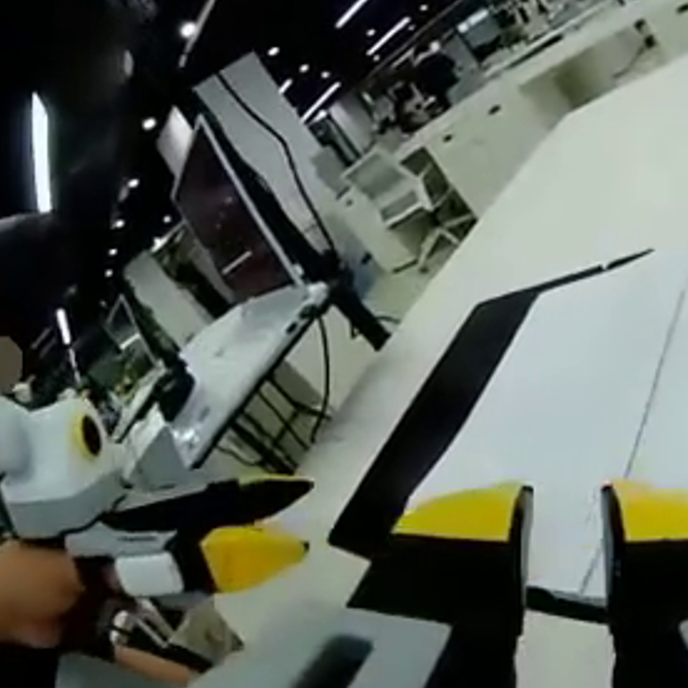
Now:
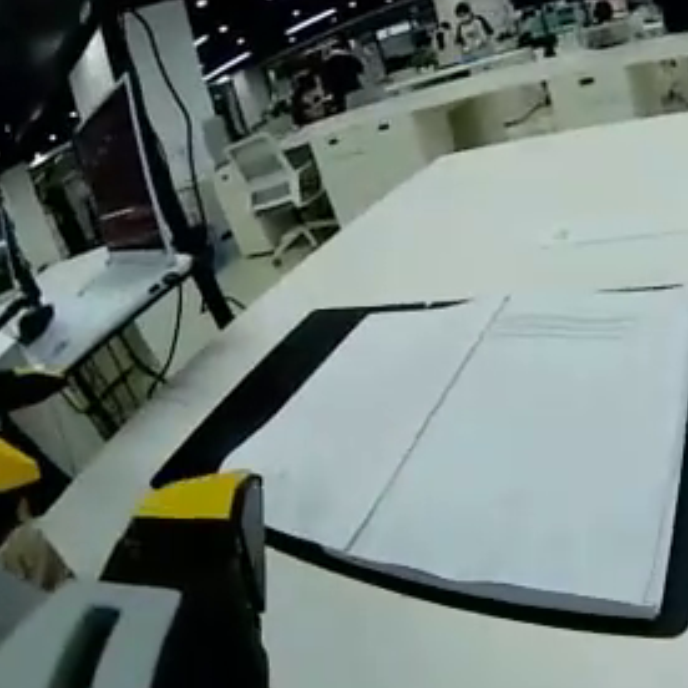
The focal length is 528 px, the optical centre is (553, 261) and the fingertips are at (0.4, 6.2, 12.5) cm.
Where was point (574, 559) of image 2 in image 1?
out of view
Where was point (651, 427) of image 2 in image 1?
out of view
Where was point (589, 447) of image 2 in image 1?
out of view
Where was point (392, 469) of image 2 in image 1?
[626, 456]
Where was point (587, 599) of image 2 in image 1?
out of view
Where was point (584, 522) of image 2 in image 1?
out of view
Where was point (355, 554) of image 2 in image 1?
[593, 593]
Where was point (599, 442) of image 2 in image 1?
out of view
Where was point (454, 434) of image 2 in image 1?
out of view
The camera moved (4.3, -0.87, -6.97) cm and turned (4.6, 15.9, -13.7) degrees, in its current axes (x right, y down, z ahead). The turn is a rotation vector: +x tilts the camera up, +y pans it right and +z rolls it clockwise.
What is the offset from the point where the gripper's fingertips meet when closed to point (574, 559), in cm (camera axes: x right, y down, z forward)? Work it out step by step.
In image 1: out of view, so can't triangulate
Depth by eye ≈ 23.9 cm
Right of the camera ≈ 1.1 cm
Down from the camera ≈ 15.2 cm
From the fingertips = (right, down, depth) − fingertips = (1.1, 15.2, 23.9) − (0.4, 6.2, 12.5) = (0.7, 9.0, 11.4) cm
Between the fingers? no
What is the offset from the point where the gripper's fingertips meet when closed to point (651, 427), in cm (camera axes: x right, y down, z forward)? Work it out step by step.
In image 1: out of view, so can't triangulate
Depth by eye ≈ 31.4 cm
Right of the camera ≈ 6.1 cm
Down from the camera ≈ 10.3 cm
From the fingertips = (right, down, depth) − fingertips = (6.1, 10.3, 31.4) − (0.4, 6.2, 12.5) = (5.7, 4.1, 18.9) cm
Between the fingers? no
